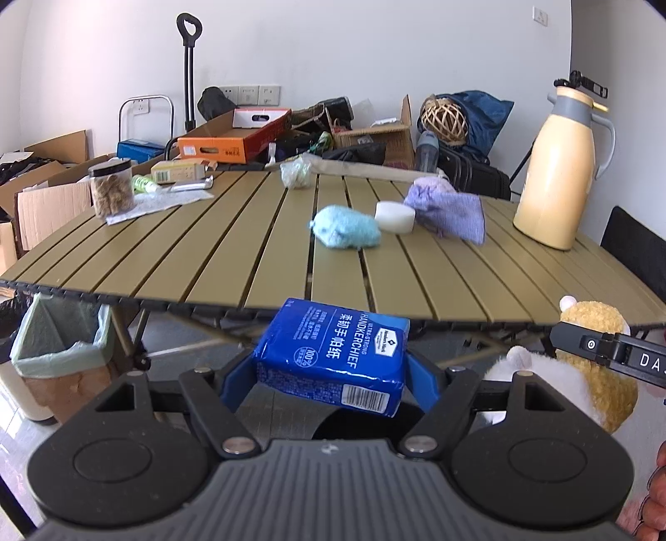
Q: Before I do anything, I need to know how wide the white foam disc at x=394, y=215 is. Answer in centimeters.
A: 5.9 centimeters
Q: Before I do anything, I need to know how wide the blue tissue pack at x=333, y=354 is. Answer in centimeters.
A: 6.8 centimeters
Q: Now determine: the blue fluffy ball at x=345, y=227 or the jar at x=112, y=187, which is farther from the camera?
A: the jar
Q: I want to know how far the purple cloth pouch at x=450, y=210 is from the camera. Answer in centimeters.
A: 43.4 centimeters
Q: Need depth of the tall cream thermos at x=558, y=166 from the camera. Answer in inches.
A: 16.6 inches
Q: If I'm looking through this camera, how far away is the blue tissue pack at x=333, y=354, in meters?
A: 0.136 meters
